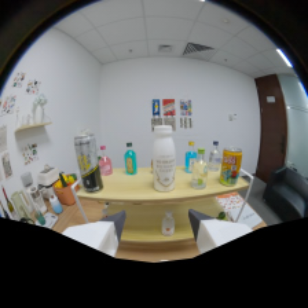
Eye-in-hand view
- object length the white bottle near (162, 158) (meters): 0.15
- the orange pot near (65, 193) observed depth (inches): 24
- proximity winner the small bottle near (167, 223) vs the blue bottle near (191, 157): small bottle
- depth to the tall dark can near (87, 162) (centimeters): 24
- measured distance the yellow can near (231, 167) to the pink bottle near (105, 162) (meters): 0.37
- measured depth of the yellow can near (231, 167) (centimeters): 25
